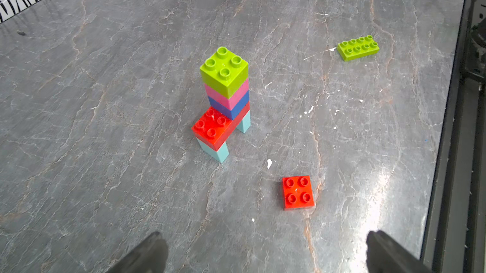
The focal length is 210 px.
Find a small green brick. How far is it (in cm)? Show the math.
Pixel: (224, 70)
Endpoints: (211, 87), (237, 56)
Size in the image = sqrt((237 - 211)**2 + (87 - 56)**2) = 40 px
True size ~ 3.6 cm
Depth = focal length * true size / size in the image = 210 * 3.6 / 40 = 18.9 cm
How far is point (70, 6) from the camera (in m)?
0.394
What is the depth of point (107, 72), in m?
0.329
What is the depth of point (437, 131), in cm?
30.2
